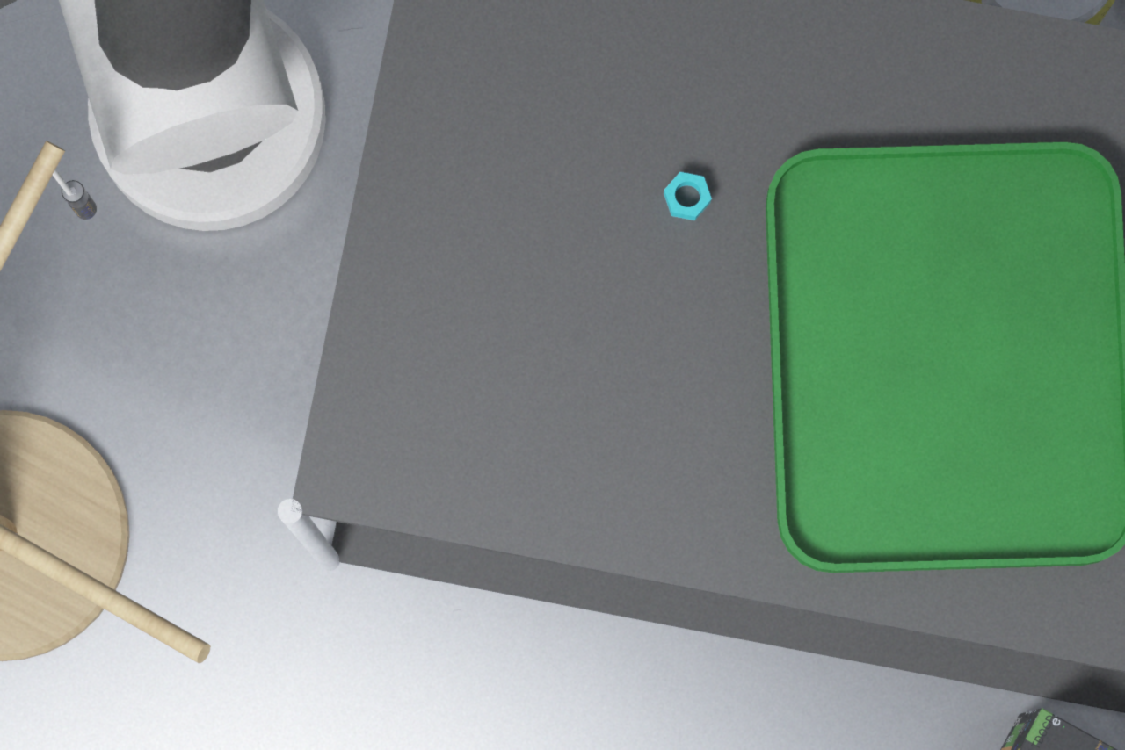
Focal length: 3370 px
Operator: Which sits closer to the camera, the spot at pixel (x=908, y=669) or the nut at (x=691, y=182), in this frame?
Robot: The nut at (x=691, y=182) is nearer.
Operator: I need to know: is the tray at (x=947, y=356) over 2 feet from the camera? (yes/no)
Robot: yes
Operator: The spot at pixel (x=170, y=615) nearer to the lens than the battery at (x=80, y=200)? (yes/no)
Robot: no
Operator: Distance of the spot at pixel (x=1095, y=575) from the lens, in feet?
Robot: It's roughly 5.1 feet from the lens.
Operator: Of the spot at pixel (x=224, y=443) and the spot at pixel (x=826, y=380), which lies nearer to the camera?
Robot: That's the spot at pixel (x=826, y=380).
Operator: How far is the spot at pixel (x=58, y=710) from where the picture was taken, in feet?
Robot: The depth is 6.0 feet.
